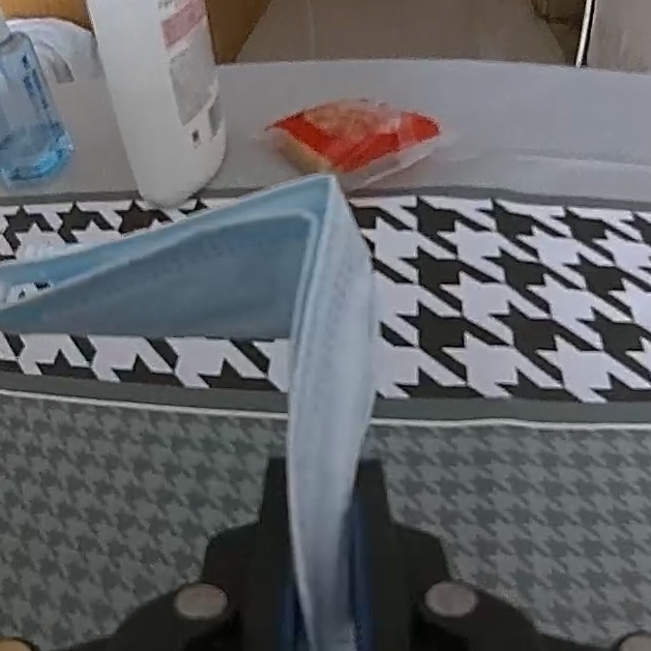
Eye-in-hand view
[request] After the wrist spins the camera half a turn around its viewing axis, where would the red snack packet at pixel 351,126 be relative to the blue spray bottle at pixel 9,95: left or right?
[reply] left
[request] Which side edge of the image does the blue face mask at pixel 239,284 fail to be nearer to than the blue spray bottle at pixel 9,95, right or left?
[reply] left
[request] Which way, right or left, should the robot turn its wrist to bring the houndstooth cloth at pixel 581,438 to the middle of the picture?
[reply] right
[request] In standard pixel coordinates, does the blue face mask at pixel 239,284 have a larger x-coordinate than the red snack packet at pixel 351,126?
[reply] no
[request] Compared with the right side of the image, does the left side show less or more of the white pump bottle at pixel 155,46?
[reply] more
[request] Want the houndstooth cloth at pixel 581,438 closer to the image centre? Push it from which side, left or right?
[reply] right
